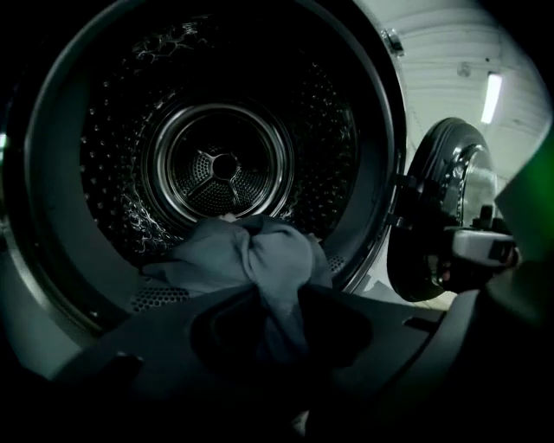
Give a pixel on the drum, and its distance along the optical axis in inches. (223, 163), 18.1 inches
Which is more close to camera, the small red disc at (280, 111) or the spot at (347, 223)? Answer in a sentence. The camera can't see the small red disc from here.
